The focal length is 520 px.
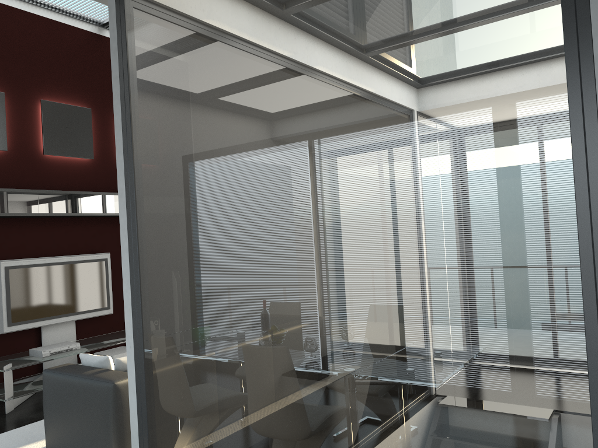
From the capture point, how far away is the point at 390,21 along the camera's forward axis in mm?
1495

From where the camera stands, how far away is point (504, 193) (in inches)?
52.1

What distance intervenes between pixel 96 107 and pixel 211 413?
6059mm

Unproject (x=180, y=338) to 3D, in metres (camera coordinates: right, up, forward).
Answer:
(-0.47, -0.45, 2.03)

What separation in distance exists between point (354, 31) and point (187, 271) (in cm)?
106

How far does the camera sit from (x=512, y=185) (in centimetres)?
131

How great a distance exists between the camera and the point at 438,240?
1.43m

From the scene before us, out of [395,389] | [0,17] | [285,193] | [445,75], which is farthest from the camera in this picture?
[0,17]

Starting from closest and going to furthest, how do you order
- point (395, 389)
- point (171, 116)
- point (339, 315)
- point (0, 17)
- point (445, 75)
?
point (445, 75), point (395, 389), point (339, 315), point (171, 116), point (0, 17)

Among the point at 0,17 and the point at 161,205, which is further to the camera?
the point at 0,17

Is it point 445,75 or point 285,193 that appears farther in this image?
point 285,193

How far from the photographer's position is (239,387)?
73.0 inches

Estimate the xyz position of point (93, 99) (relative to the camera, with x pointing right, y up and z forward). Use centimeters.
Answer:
(-277, 168, 698)

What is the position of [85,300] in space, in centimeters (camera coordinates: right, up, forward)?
(-267, -96, 648)

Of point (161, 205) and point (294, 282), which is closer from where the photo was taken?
point (294, 282)

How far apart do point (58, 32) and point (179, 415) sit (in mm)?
6167

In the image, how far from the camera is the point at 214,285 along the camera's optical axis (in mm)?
1918

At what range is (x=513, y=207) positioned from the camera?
1.31m

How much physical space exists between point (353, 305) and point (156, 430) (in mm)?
1098

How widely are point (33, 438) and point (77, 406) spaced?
1.03m

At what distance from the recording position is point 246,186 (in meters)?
1.82

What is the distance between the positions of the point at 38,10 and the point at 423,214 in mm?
6666

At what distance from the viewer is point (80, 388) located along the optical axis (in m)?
3.68
